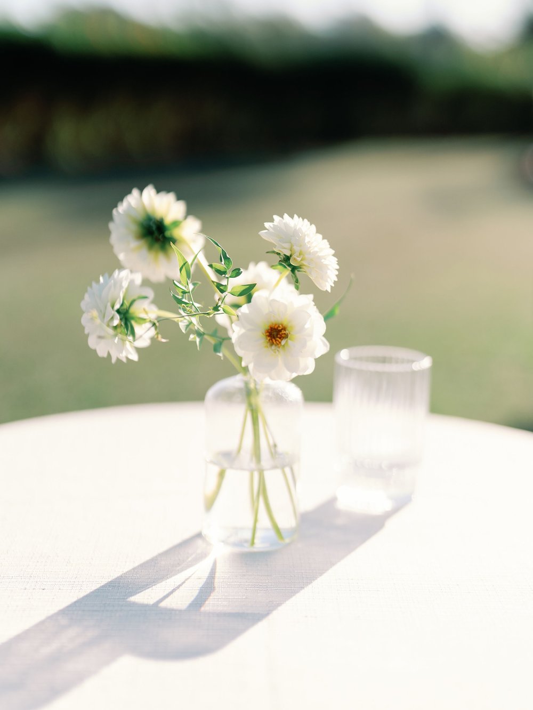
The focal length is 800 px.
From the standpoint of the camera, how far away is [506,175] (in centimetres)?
938

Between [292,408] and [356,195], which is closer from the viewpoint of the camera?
[292,408]

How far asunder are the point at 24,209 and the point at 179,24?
339 cm

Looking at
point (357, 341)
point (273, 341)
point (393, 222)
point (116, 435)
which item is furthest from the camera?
point (393, 222)

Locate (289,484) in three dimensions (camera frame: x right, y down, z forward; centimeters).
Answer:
(2, 13, 77)

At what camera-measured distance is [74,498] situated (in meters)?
0.86

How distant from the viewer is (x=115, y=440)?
105 cm

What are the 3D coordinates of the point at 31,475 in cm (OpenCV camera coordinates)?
(-28, 14, 93)

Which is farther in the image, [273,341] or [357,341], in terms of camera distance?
[357,341]

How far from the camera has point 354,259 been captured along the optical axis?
6098 mm

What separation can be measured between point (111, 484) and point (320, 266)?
0.39m

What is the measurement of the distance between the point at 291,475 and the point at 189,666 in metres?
0.25

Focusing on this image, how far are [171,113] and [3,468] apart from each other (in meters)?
8.61

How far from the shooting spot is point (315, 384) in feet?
12.1

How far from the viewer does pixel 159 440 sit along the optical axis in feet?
3.48

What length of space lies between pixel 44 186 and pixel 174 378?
497cm

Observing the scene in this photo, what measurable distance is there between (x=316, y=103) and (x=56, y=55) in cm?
347

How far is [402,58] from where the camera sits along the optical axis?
1095 cm

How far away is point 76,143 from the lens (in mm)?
8562

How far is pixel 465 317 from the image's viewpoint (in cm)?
488

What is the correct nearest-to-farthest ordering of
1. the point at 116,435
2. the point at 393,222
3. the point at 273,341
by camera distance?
the point at 273,341, the point at 116,435, the point at 393,222

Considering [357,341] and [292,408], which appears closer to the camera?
[292,408]

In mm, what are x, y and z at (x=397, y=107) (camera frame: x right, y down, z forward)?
(1801, -3407, 10953)
